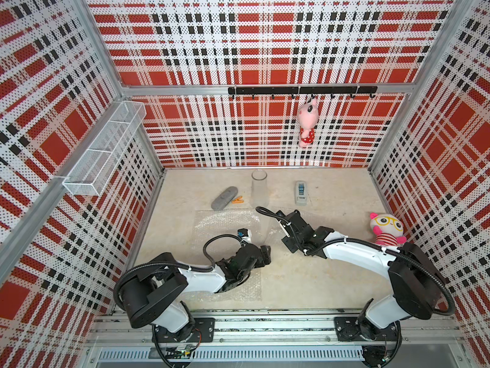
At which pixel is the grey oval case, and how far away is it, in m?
(223, 200), 1.061 m
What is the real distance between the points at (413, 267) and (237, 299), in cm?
56.6
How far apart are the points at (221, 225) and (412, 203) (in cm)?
83.4
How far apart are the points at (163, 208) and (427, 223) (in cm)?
113.9
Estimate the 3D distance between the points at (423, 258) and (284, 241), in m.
0.41
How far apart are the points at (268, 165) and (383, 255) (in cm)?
87.4
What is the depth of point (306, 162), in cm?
128.2
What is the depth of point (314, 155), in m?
1.25
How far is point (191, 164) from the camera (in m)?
1.27
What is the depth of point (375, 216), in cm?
97.8
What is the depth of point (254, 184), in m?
0.98
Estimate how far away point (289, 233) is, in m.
0.70
